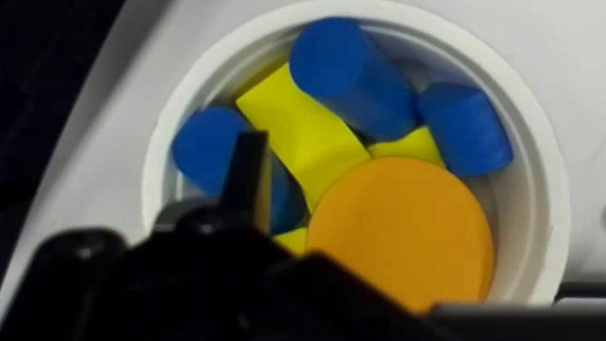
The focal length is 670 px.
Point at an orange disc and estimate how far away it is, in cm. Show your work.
Pixel: (397, 222)
Edges: (333, 183), (491, 277)
Apparent size = √((491 - 333)² + (277 - 183)²) = 184 px
Real size ≈ 6.7 cm
Distance = focal length · real size / apparent size = 670 · 6.7 / 184 = 24.4 cm
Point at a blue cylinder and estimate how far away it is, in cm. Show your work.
Pixel: (340, 69)
Edges: (327, 107), (383, 56)
Apparent size = √((383 - 327)² + (107 - 56)²) = 76 px
Real size ≈ 2.6 cm
Distance = focal length · real size / apparent size = 670 · 2.6 / 76 = 22.9 cm
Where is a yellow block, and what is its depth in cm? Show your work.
Pixel: (315, 144)
Edges: (266, 78), (337, 179)
Apparent size = √((337 - 266)² + (179 - 78)²) = 123 px
Real size ≈ 4.7 cm
Distance = focal length · real size / apparent size = 670 · 4.7 / 123 = 25.6 cm
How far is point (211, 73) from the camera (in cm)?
25.1
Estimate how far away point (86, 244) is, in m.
0.106
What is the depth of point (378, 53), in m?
0.237
